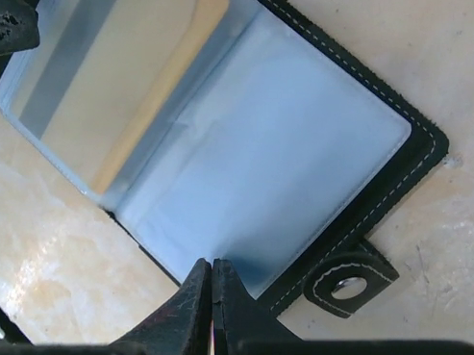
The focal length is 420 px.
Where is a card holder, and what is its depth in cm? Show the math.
Pixel: (193, 102)
Edges: (127, 229), (304, 17)
Apparent size = √((304 − 127)² + (229 − 17)²) = 276 px
True size ≈ 10.1 cm
Depth = focal length × true size / apparent size = 420 × 10.1 / 276 = 15.4 cm
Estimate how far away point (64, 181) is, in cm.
17.9
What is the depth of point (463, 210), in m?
0.131
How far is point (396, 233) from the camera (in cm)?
13.9
